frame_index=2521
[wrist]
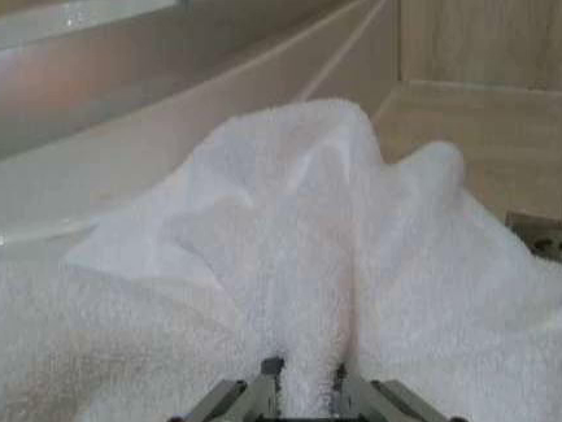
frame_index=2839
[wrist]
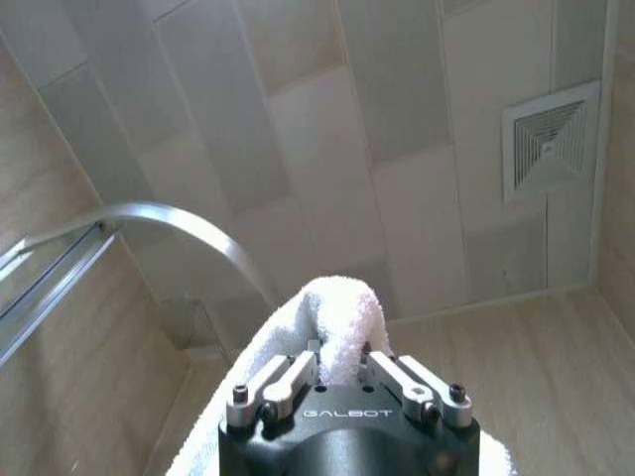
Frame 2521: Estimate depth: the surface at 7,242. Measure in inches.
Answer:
~13.2 inches.
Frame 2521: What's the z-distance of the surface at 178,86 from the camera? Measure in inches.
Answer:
~13.2 inches.
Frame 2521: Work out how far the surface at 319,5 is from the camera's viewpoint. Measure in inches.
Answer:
~21.5 inches.
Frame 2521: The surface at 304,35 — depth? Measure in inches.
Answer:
~20.4 inches.
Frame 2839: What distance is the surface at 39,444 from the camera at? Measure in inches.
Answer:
~44.4 inches.
